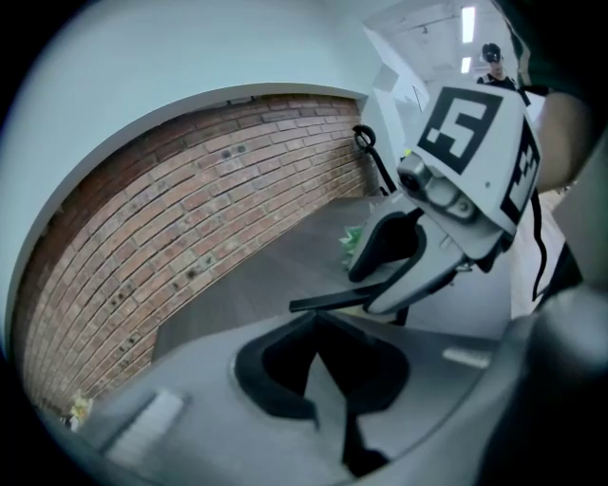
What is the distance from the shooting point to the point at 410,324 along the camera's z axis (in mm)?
184

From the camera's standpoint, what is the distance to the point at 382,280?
0.283 m

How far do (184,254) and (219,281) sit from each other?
182mm

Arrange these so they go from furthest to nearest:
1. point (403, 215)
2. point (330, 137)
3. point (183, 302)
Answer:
point (330, 137) > point (183, 302) > point (403, 215)

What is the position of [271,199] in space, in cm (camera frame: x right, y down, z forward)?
(-17.9, -19.9, 66.0)

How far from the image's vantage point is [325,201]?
0.859 m

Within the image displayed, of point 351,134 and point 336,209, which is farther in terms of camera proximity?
point 351,134

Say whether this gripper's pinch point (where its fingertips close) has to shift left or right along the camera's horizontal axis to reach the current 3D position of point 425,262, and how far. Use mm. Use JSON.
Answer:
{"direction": "right", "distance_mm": 76}

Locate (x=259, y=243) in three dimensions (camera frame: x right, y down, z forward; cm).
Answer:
(-23.2, 1.0, 66.2)

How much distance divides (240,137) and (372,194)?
1.084 metres

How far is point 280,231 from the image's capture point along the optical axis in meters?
0.717

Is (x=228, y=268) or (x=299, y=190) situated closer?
(x=228, y=268)

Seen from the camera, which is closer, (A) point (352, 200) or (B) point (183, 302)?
(B) point (183, 302)

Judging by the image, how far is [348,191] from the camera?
0.969m

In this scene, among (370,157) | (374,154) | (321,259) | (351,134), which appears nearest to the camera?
(321,259)

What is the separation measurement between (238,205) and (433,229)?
0.647 m

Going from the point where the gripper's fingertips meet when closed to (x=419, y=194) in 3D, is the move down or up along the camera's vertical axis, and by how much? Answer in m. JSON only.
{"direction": "up", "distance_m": 0.091}

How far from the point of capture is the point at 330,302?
160mm

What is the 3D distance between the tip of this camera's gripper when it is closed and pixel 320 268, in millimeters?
286

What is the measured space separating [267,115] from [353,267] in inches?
31.42

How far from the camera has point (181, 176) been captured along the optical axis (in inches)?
16.47

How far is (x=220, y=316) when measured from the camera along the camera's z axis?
0.355m

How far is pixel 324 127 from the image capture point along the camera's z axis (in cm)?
75.9

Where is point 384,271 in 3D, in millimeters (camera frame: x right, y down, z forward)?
(170, 67, 299)

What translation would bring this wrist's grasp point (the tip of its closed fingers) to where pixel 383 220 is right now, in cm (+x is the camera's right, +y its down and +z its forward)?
(7.0, -7.5, 3.0)

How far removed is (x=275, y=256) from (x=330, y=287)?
287 millimetres

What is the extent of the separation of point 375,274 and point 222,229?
23.05 inches
